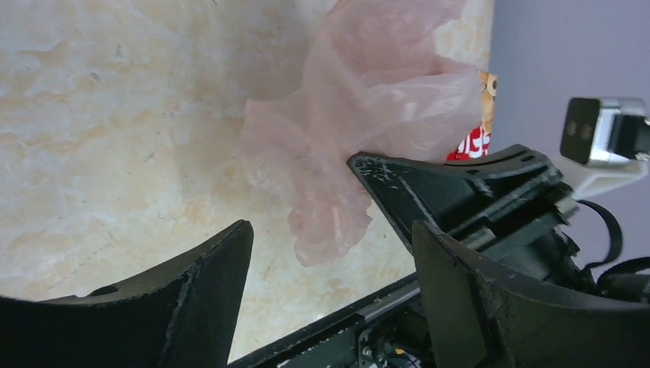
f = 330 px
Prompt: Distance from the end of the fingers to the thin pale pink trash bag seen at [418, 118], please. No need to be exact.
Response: The gap is 0.10 meters.

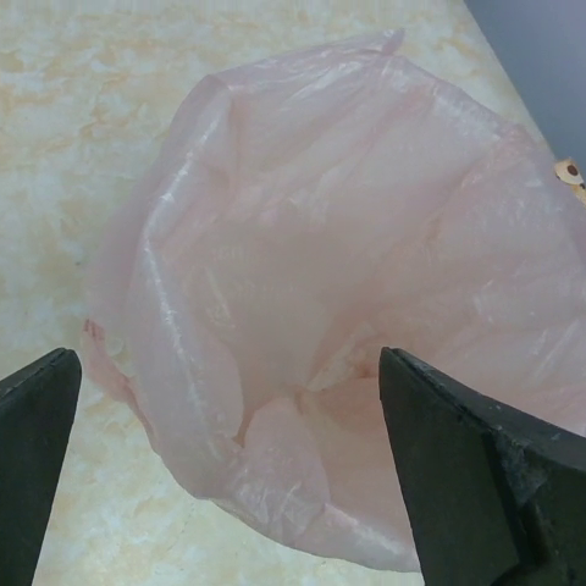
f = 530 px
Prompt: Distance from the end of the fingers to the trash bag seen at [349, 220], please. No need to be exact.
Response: The gap is 0.21 meters.

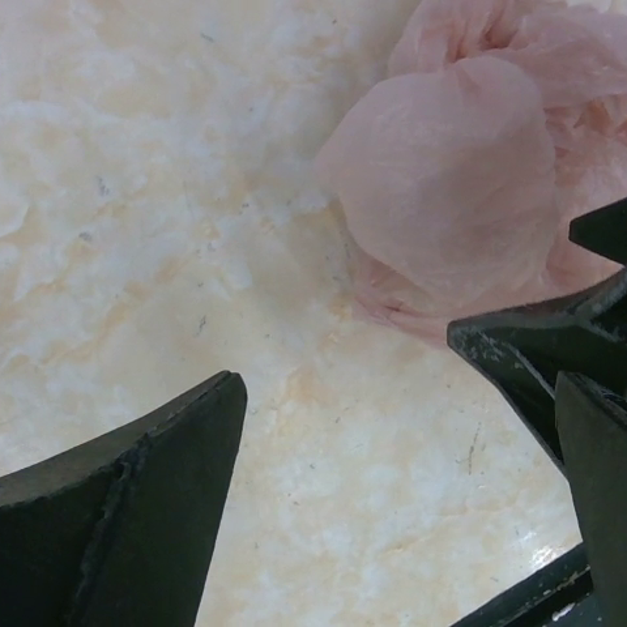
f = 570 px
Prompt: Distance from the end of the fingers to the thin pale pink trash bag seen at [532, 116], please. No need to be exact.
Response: The gap is 0.13 meters.

